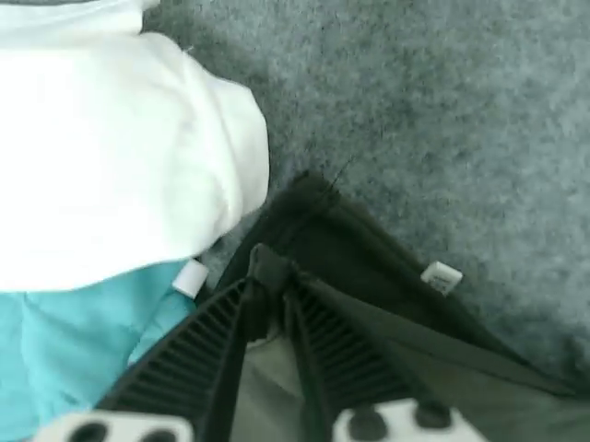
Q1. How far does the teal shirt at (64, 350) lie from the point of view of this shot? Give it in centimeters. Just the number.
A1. 14.1

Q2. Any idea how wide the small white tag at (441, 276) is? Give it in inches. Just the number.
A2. 0.7

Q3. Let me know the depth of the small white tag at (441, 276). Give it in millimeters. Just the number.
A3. 199

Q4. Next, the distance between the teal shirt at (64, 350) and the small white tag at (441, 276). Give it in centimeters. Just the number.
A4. 15.9

